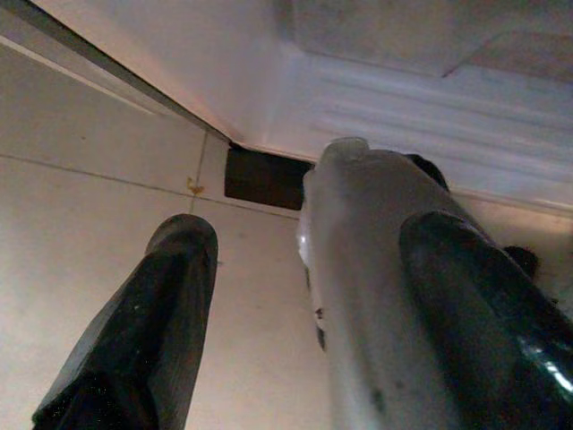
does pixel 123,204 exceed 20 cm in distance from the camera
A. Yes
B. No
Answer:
A
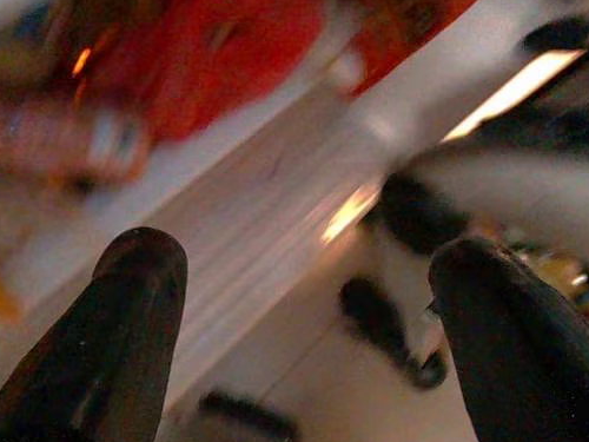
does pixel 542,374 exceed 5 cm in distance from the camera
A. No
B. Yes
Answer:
B
